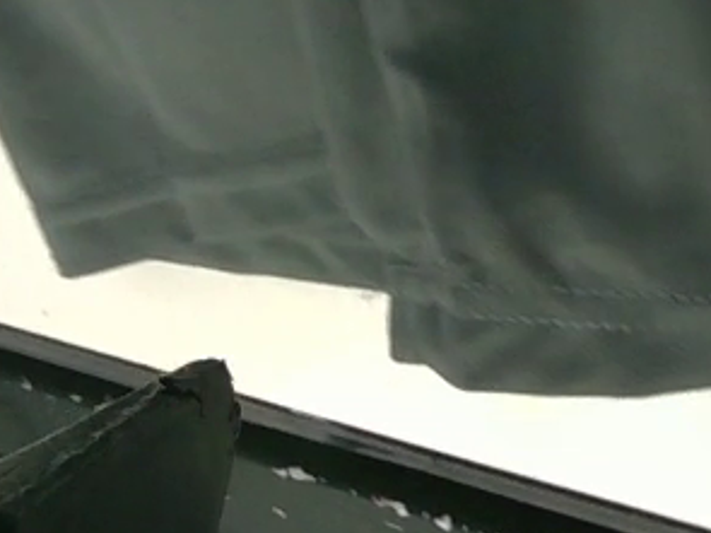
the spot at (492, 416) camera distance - 258mm.
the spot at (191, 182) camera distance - 269mm.
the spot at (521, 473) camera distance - 264mm.
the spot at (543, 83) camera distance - 197mm.
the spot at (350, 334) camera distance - 271mm.
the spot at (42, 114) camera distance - 278mm.
